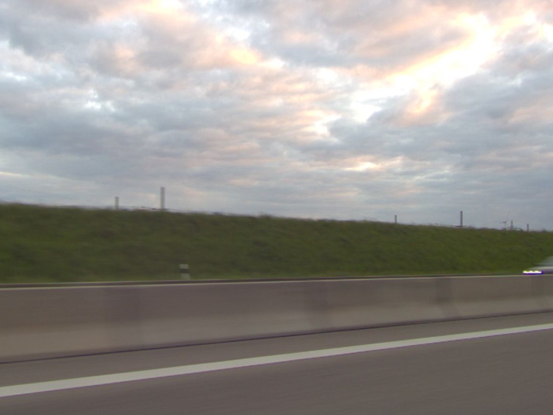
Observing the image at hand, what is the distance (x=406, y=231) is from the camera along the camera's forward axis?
52080 mm

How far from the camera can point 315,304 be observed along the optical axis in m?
9.08

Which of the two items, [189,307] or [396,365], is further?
[189,307]

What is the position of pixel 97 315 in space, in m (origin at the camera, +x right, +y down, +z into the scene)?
(-2.29, 1.32, 6.55)

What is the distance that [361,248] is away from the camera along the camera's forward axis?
44.9 m

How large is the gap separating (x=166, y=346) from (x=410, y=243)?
146ft

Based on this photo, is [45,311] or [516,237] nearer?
[45,311]

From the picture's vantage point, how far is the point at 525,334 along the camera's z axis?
33.3 feet

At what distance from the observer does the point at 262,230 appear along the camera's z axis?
40374mm

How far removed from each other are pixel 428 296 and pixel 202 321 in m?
5.22

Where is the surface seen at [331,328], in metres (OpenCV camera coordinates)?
(0.87, 1.91, 9.01)

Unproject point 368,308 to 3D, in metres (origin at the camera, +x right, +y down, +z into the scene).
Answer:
(1.59, 1.74, 9.88)

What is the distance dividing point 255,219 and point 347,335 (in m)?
33.0

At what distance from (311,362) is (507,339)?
4.11m

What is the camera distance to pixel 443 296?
11.3 meters

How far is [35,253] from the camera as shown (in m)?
27.0

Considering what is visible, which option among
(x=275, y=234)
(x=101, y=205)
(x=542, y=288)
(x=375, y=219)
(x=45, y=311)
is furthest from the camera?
(x=375, y=219)

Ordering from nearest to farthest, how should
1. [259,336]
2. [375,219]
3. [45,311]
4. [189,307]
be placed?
[45,311], [189,307], [259,336], [375,219]

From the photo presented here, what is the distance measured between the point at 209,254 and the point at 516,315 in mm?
23726

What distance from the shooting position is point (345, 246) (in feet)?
144

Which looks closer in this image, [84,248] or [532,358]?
[532,358]

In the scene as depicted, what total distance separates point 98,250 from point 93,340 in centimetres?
2444

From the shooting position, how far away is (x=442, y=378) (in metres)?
6.41
